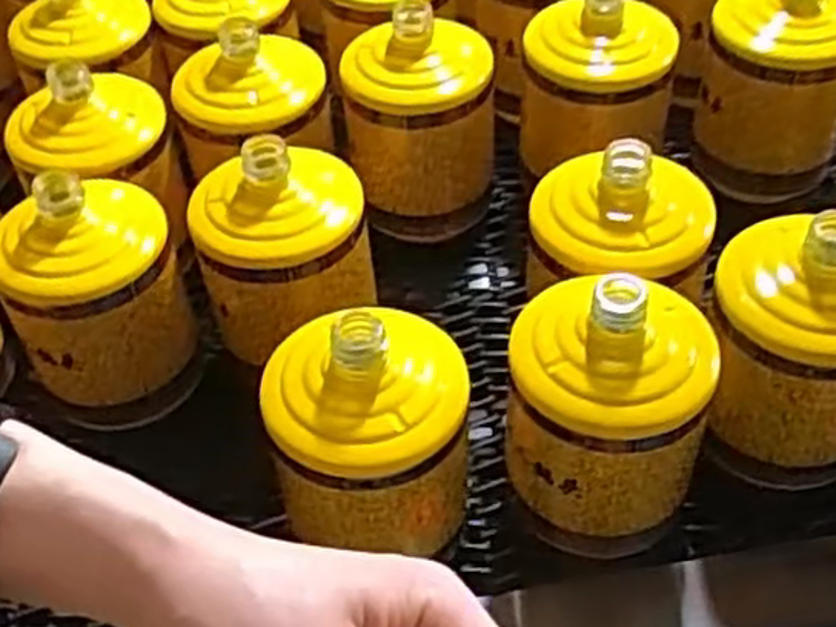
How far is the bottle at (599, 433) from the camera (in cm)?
51.9
